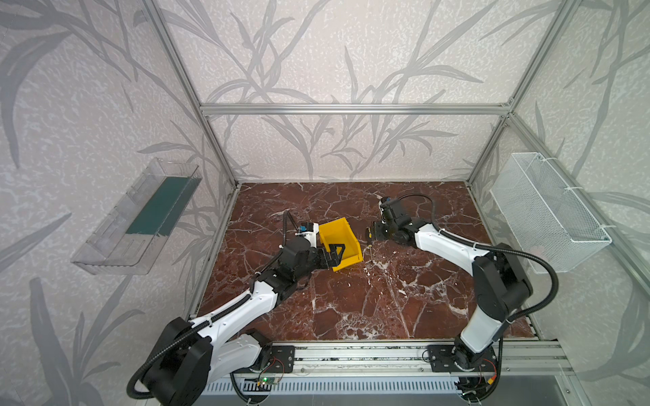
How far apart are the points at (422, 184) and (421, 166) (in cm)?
8.7
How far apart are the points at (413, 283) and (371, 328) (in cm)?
22.6
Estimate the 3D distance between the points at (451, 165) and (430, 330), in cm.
76.6
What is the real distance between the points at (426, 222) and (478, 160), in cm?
69.7
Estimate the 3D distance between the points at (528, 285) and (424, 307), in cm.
42.0
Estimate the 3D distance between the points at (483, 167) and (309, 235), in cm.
91.0
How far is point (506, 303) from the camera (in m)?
0.469
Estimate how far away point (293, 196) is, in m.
1.181
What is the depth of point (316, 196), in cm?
118.4
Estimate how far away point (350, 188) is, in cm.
120.7
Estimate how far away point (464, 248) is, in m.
0.537
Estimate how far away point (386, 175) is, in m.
1.267
